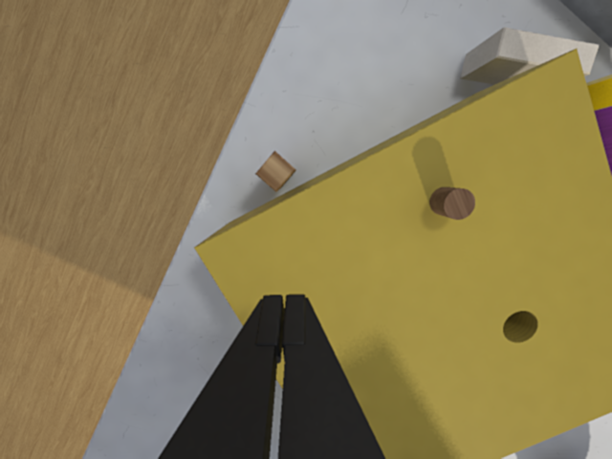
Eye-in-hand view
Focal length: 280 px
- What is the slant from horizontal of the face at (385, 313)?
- 0°
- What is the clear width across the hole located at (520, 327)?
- 1.9 centimeters
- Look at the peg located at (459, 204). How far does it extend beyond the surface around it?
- 1.4 centimeters
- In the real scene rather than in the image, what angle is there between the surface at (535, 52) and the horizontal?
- 0°
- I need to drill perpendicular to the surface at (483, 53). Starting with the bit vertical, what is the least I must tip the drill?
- 90°
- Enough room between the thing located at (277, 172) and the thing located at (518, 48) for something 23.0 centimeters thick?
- no
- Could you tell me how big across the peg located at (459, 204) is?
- 1.4 centimeters
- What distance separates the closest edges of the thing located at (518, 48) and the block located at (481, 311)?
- 0.7 centimeters
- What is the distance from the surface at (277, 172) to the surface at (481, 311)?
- 13.0 centimeters
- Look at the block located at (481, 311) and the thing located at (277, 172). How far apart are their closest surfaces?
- 0.5 centimeters
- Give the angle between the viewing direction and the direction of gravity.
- 12°
